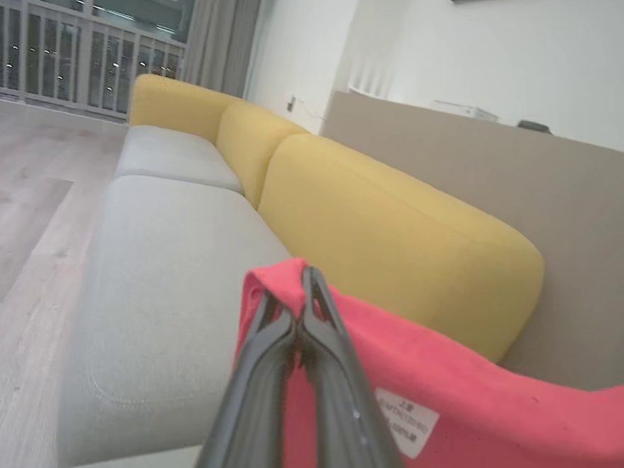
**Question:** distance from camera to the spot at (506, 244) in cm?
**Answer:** 69.6 centimetres

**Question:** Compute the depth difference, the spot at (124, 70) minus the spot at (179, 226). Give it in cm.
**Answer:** 226.6 centimetres

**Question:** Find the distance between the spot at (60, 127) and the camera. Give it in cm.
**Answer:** 304.9 centimetres

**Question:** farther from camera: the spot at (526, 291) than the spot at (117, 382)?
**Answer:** Yes

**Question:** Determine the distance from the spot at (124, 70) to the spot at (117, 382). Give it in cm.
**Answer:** 362.0 centimetres

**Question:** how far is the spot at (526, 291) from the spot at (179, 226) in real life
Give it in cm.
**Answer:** 88.7 centimetres

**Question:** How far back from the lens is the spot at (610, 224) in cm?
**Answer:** 72.1 centimetres

